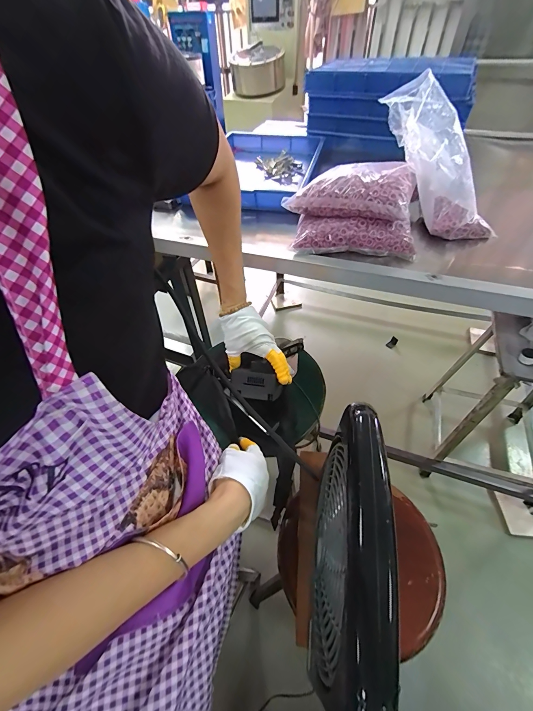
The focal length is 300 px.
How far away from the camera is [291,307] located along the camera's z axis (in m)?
1.627

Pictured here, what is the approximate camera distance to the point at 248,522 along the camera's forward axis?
339 mm

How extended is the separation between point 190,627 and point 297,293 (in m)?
1.566

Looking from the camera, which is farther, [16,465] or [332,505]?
[332,505]

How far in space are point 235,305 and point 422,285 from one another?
0.297 m

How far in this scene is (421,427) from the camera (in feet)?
3.915

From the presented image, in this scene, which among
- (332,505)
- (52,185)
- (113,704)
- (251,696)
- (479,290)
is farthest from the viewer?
(251,696)

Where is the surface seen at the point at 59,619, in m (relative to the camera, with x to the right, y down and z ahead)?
(-0.153, 0.194, 0.223)

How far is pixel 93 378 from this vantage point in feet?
0.496

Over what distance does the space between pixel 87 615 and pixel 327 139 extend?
3.692ft

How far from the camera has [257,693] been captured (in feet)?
2.376

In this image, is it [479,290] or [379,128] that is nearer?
[479,290]

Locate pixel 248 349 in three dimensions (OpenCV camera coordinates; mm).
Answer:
(-30, -10, 493)

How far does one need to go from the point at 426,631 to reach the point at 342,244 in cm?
63.4

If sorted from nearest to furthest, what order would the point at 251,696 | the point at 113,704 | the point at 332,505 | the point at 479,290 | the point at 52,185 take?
the point at 52,185, the point at 113,704, the point at 332,505, the point at 479,290, the point at 251,696

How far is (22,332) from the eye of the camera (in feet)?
0.450

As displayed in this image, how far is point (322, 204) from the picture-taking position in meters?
0.511

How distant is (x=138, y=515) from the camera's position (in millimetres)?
282

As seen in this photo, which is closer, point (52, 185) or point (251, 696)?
point (52, 185)

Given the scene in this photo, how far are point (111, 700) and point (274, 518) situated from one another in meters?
0.440

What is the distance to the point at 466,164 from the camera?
1.528 ft

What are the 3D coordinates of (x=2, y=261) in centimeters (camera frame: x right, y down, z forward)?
(-11.0, -3.9, 12.6)

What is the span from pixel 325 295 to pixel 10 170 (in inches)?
64.07
